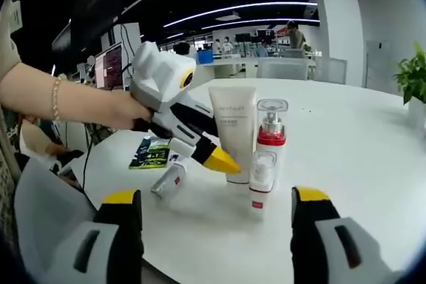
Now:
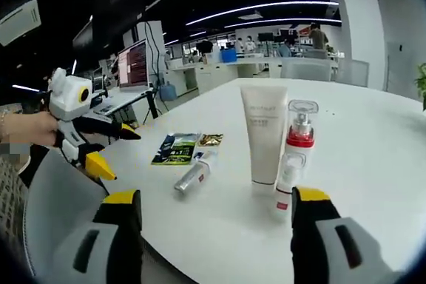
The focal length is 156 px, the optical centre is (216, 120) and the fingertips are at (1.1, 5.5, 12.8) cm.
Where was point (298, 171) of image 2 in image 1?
[270, 170]
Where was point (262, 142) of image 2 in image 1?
[232, 142]
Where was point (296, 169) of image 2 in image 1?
[267, 168]
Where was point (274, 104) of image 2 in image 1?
[242, 104]
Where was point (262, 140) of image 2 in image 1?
[232, 140]
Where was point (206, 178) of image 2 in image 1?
[182, 180]
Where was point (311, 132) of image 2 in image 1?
[282, 130]
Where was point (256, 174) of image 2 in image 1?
[230, 174]
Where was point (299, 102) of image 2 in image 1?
[268, 101]
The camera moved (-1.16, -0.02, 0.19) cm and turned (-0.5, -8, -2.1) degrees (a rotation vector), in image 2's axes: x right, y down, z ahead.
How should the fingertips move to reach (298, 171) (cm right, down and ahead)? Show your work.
Same point in image 1: (270, 170)
Lens distortion: too large to triangulate
Depth ≈ 14.3 cm
Right of the camera ≈ 8.8 cm
Down from the camera ≈ 5.4 cm
Offset = (right, down, depth) - fingertips = (8.8, 5.4, 14.3) - (1.1, 5.5, 12.8) = (7.7, -0.1, 1.5) cm
Is that point where the fingertips would close? no
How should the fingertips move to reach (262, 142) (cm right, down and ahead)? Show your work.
Same point in image 1: (232, 142)
Lens distortion: small
With the camera's turn undone = (232, 142) rotated by (0.5, 8, 2.1) degrees = (254, 142)
Disparity in x = 254 - 262 = -8 px, too small to triangulate
Depth ≈ 20.4 cm
Right of the camera ≈ 6.3 cm
Down from the camera ≈ 2.9 cm
Offset = (right, down, depth) - fingertips = (6.3, 2.9, 20.4) - (1.1, 5.5, 12.8) = (5.2, -2.6, 7.6) cm
Is that point where the fingertips would close? no
